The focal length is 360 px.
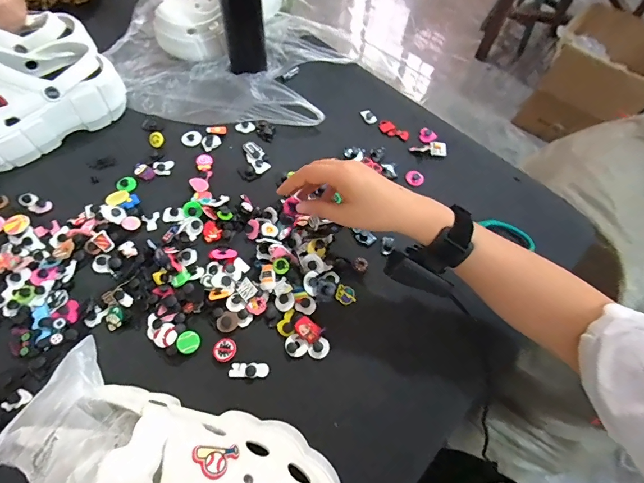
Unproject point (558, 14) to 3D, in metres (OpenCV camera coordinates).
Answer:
(1.237, -1.186, 1.883)

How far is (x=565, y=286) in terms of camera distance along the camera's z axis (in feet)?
1.140

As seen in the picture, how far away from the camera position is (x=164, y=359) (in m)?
0.390

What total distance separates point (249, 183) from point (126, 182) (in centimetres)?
16.8

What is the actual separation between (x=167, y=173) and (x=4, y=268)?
0.218 metres

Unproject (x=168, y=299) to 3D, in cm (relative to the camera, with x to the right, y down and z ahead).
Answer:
(-17.5, 6.6, 40.8)

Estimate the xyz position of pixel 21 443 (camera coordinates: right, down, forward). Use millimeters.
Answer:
(-228, 154, 273)

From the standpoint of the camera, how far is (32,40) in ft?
1.679

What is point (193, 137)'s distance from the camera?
1.779 ft

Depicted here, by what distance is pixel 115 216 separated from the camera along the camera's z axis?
18.20 inches

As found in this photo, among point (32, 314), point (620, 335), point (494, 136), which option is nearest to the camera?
point (620, 335)

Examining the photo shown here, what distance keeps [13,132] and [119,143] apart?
12.2 cm

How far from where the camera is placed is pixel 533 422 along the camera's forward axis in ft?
2.568

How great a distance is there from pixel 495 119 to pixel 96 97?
1.676 metres

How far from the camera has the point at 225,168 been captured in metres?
0.520

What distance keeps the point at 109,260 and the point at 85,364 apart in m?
0.158

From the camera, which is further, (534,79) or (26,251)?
(534,79)

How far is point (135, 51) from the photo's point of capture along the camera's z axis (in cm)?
62.2

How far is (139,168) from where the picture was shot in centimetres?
50.6

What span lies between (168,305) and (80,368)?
10.9 cm

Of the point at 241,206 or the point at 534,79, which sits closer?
the point at 241,206

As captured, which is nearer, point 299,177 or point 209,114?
point 299,177

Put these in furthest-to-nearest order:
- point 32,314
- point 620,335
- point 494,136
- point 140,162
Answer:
point 494,136
point 140,162
point 32,314
point 620,335
